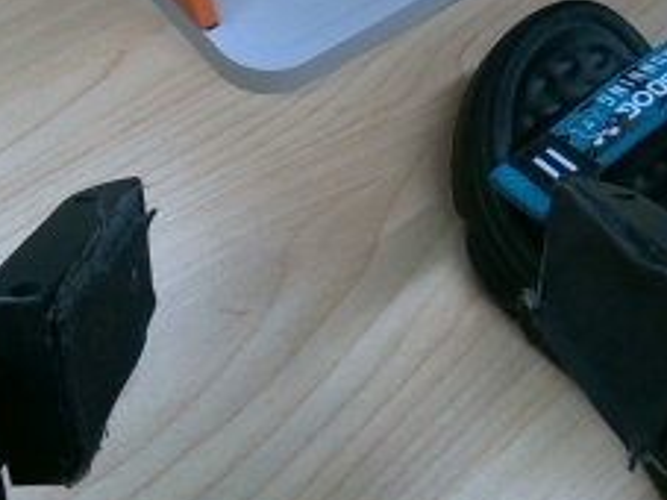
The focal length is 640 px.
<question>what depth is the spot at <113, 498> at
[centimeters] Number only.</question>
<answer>16.1</answer>
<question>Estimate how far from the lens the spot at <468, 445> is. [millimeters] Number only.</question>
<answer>176</answer>
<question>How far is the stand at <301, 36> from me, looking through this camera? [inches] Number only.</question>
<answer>8.8</answer>
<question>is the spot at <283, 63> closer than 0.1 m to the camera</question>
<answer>no</answer>
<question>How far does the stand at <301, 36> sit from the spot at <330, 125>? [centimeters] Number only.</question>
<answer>3.4</answer>
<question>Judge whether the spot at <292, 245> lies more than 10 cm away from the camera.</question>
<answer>yes</answer>
